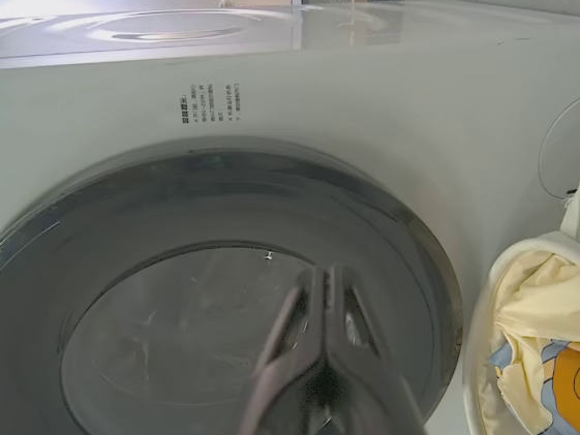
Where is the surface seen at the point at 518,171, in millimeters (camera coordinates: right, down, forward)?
(227, -47, 495)

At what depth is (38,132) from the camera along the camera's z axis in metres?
0.40

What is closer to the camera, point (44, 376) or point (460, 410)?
point (44, 376)

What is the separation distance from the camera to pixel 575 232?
0.41m

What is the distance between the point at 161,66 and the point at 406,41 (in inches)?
8.09

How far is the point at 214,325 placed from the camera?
0.54 meters

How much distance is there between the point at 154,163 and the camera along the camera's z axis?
14.90 inches

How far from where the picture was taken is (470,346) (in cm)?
54.6

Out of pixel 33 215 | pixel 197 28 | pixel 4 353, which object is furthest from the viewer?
pixel 197 28

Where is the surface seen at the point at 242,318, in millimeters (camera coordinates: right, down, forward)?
(-50, 105, 540)

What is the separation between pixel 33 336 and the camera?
1.461 ft

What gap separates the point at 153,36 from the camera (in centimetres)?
50.3

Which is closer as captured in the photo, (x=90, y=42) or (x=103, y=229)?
(x=103, y=229)

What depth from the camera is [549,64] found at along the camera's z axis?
1.483ft

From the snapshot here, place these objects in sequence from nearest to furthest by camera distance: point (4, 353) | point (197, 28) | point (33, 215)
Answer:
point (33, 215) → point (4, 353) → point (197, 28)

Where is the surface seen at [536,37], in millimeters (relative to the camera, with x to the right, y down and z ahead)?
(221, -163, 441)

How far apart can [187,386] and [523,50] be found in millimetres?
480

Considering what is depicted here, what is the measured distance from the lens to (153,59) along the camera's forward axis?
1.291ft

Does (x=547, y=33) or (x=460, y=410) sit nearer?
(x=547, y=33)

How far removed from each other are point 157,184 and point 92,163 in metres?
0.07

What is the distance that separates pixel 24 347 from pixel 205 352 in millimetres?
173

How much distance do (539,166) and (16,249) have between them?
0.47m

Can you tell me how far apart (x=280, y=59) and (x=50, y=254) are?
0.765 ft
